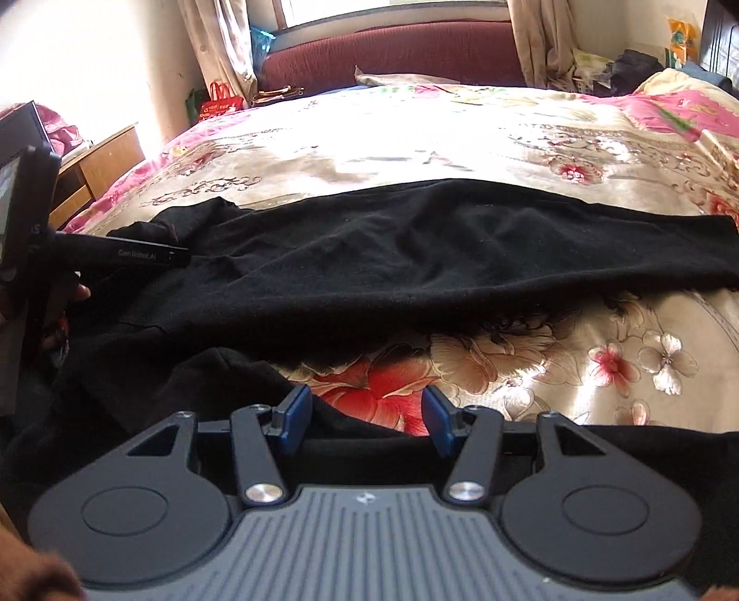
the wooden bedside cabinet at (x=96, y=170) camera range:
99 cm
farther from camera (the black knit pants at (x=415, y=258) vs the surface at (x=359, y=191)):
the surface at (x=359, y=191)
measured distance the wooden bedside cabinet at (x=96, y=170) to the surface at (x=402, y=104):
121 cm
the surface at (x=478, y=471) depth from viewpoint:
6 cm
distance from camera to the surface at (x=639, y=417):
14 cm
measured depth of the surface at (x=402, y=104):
71 cm
